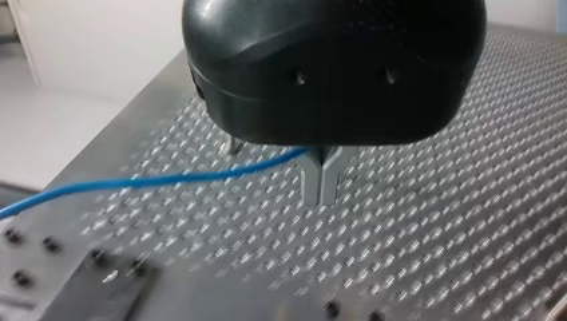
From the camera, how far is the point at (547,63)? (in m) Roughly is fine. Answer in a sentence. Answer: The z-distance from the camera to the point at (547,63) is 0.65 meters.
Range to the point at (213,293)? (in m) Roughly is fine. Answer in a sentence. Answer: From the lens, the point at (213,293) is about 0.29 meters away.
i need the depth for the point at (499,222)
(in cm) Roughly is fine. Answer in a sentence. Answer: The distance between the lens and the point at (499,222) is 37 centimeters.
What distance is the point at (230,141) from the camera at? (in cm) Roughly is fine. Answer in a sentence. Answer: The distance from the camera to the point at (230,141) is 40 centimeters.
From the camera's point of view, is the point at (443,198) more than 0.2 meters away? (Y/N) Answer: Y
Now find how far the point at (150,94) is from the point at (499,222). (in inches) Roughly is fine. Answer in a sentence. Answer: The direct distance between the point at (499,222) and the point at (150,94) works out to 15 inches.
